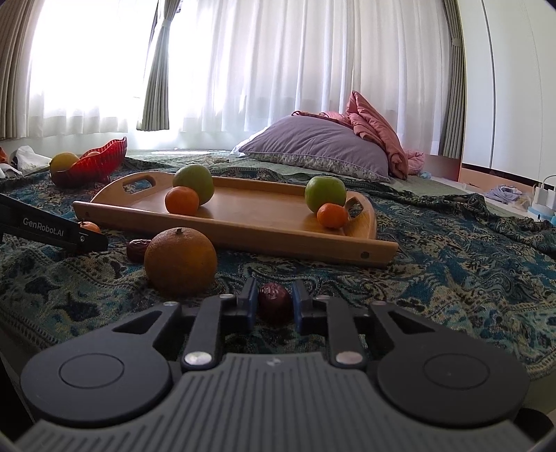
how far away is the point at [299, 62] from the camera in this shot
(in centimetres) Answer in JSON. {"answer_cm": 154.5}
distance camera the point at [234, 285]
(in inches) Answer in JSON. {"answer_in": 7.3}
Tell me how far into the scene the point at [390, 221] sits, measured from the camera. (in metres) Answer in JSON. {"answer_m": 0.375}
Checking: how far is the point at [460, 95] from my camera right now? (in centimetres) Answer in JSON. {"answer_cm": 133.5}
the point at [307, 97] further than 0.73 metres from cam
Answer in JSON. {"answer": true}
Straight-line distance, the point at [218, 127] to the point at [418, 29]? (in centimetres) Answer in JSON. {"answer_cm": 173.1}
